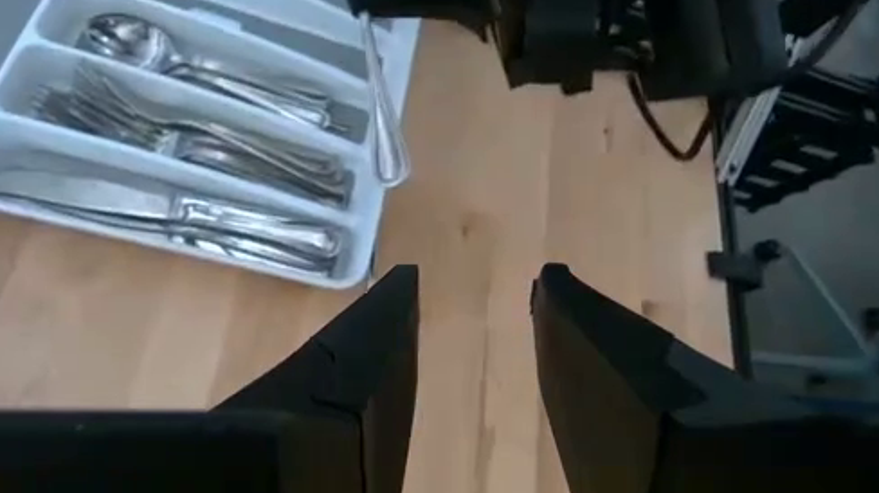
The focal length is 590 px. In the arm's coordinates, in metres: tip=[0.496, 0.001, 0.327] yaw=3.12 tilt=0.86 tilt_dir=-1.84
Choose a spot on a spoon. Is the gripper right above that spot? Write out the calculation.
Spoon: pixel (123, 38)
Spot straight below the gripper: (308, 436)
Error right in the picture ≈ -0.164 m
Error up in the picture ≈ 0.259 m
Picture right, in the arm's axes = (cos(yaw), sin(yaw)) = (cos(3.12), sin(3.12)) = (-1.000, 0.022)
Picture up, in the arm's axes = (-sin(yaw), cos(yaw)) = (-0.022, -1.000)
Move = error right × picture right + error up × picture up = -0.164 × (-1.000, 0.022) + 0.259 × (-0.022, -1.000) = (0.158, -0.263) m
Target = tip + move = (0.496, 0.001) + (0.158, -0.263) = (0.654, -0.262) m
Length of the move = √(0.158² + (-0.263)²) = 0.307 m
Lined up (within 0.02 m)? 0.307 ≥ 0.02, so no
